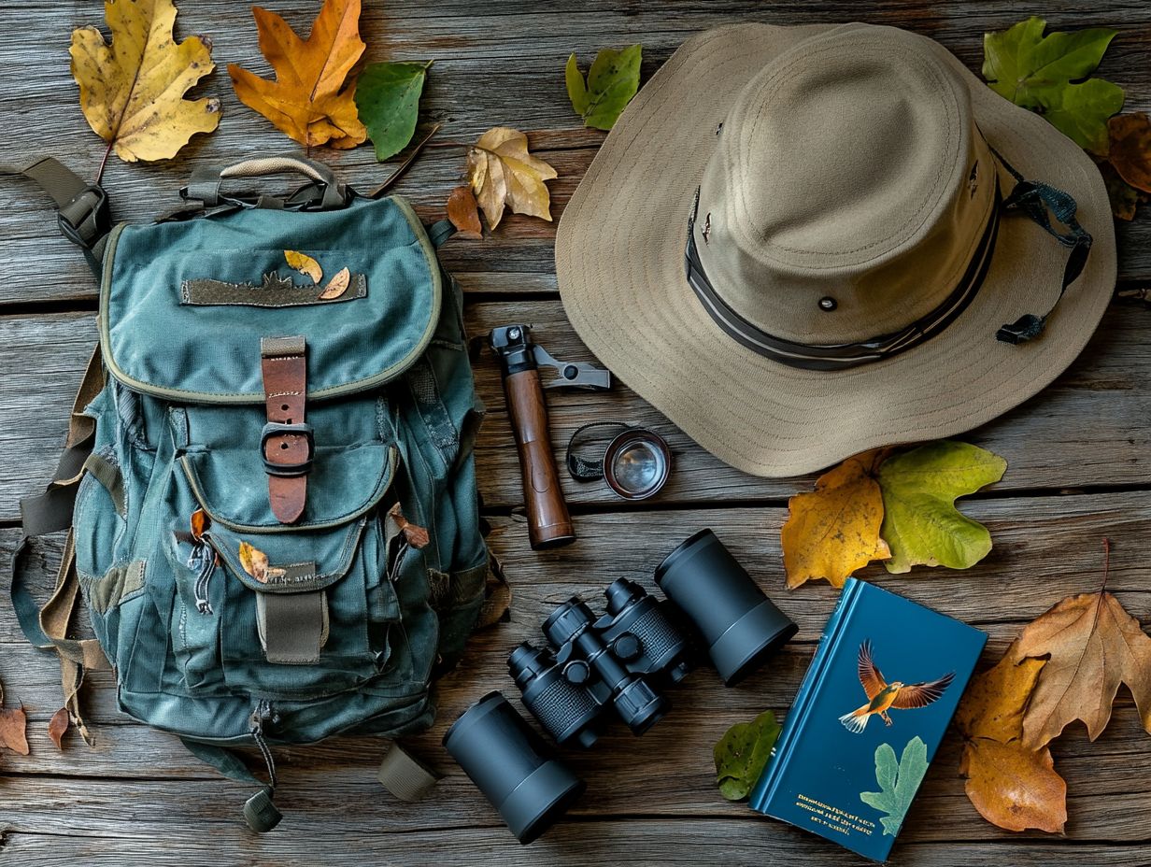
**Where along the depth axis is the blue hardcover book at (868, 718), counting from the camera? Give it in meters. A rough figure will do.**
About 1.01 m.

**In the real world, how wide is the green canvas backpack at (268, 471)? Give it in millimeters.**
About 283 mm.

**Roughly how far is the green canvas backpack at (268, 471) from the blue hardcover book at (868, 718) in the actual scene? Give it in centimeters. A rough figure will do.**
About 41 cm.

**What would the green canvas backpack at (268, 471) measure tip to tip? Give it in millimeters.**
About 419 mm.

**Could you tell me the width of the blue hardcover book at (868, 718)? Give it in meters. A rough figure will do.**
About 0.10 m.

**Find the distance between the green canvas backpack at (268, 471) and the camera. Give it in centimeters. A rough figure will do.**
About 96 cm.

